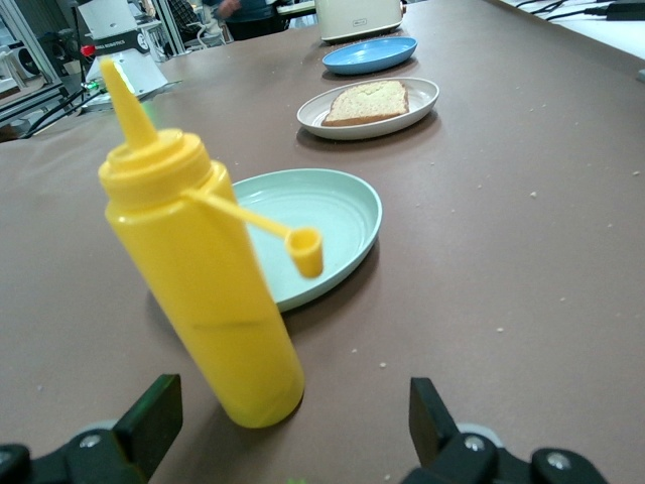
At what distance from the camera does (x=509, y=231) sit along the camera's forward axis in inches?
11.77

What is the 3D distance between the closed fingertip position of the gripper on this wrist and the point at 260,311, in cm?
3.5

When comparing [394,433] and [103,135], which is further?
[103,135]

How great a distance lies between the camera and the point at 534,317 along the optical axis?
23.1 centimetres

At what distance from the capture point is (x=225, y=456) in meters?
0.201

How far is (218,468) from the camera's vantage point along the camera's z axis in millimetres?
196

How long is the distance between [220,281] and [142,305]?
20.3cm

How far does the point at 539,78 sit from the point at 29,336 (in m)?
0.677

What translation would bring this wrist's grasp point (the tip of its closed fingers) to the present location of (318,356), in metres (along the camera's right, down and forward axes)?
(0.007, 0.009, 0.076)

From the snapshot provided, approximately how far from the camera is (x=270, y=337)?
0.179 metres

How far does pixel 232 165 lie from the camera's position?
1.697ft

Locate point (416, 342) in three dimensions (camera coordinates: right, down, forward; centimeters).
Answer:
(5.5, 5.9, 23.4)

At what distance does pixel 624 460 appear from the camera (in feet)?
0.540

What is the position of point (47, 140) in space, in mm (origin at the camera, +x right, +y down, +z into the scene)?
(-594, -221, 828)

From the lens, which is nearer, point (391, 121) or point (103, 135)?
point (391, 121)

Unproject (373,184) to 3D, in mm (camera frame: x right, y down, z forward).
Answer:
(50, -61, 402)

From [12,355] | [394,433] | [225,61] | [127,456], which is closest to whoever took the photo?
[127,456]

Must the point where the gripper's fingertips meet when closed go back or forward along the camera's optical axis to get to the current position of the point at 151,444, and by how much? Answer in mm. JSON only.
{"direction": "back", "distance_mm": 40}

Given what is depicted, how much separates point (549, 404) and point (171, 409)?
0.173 m

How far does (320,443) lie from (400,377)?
5.5 cm

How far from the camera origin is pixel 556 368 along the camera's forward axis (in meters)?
0.203

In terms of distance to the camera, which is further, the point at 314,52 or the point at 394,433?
the point at 314,52

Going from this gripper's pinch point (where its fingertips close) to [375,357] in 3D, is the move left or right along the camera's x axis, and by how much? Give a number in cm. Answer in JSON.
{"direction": "right", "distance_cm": 4.1}

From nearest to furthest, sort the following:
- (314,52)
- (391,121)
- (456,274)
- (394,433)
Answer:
(394,433) → (456,274) → (391,121) → (314,52)

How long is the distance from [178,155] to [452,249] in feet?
0.730

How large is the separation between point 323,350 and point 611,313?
170 millimetres

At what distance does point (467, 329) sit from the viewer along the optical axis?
0.234m
